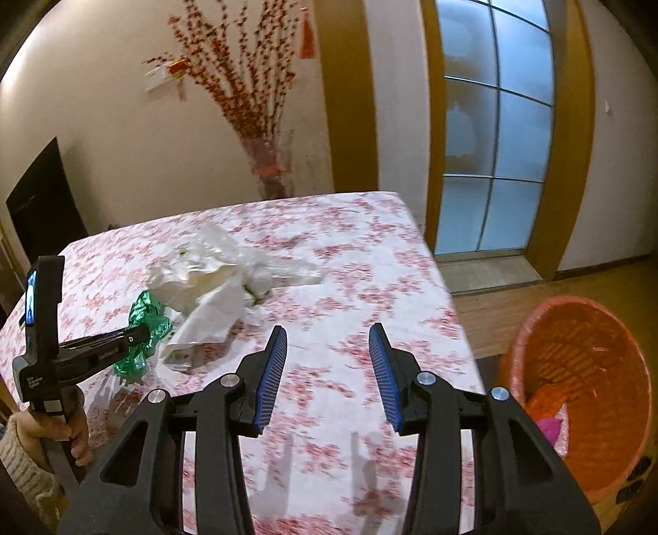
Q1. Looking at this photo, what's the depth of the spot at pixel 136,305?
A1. 24.3 cm

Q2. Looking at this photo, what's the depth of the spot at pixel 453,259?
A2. 146.6 cm

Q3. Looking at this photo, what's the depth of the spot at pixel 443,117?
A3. 71.7 cm

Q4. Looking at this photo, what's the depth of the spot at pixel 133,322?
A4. 22.7 cm

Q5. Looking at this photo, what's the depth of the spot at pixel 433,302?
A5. 26.0 cm

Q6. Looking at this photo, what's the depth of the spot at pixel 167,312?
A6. 27.9 cm

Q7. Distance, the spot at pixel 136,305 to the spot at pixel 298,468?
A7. 25.6 cm

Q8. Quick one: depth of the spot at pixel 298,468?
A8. 14.1 cm

